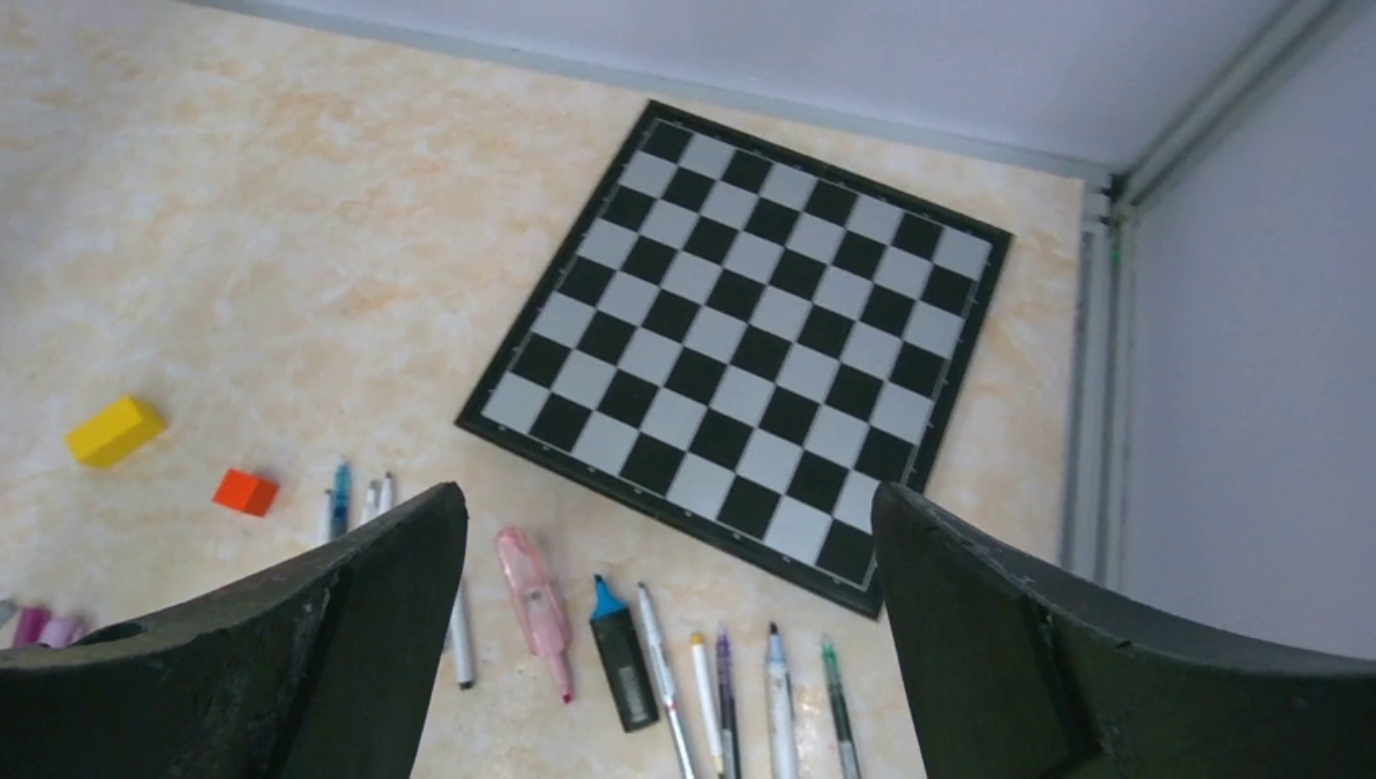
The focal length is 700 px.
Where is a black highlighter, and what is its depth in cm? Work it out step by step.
Location: (614, 625)
Edge pixels: (597, 577), (644, 727)
Apparent span = √((644 - 597)² + (727 - 577)²) = 157 px
True span ≈ 9.7 cm
Distance from the camera = focal length × true span / apparent span = 700 × 9.7 / 157 = 43.2 cm
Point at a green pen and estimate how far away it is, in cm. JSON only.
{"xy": [828, 649], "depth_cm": 45.9}
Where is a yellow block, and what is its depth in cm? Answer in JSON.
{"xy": [122, 429], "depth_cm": 49.0}
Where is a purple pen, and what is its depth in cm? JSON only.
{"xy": [724, 641], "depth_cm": 45.9}
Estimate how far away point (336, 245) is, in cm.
56.8
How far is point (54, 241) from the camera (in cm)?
57.1
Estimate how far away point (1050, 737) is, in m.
0.077
